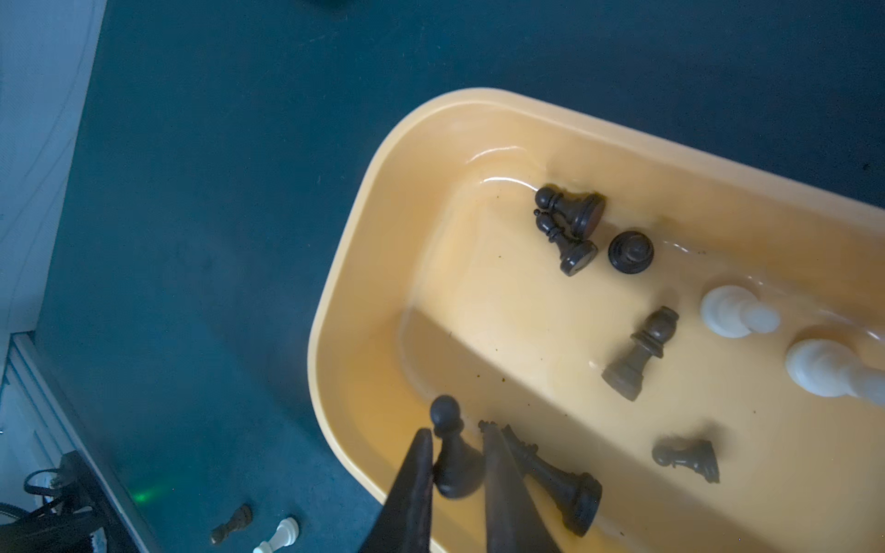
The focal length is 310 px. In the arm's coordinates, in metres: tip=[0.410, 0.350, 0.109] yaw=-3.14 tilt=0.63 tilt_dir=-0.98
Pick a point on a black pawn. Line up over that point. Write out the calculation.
Black pawn: at (453, 459)
Going straight down, the gripper lands at: (449, 449)
Gap right in the picture ≈ 0.004 m
Gap up in the picture ≈ 0.001 m
Picture right, in the arm's axes = (cos(yaw), sin(yaw)) = (cos(-3.14), sin(-3.14)) = (-1.000, -0.002)
Picture up, in the arm's axes = (-sin(yaw), cos(yaw)) = (0.002, -1.000)
Move = gap right × picture right + gap up × picture up = 0.004 × (-1.000, -0.002) + 0.001 × (0.002, -1.000) = (-0.004, -0.001) m
Target = tip + move = (0.410, 0.350) + (-0.004, -0.001) = (0.406, 0.349) m
Distance to move = √((-0.004)² + (-0.001)²) = 0.004 m
Lined up before moving (within 0.02 m)? 0.004 < 0.02, so yes
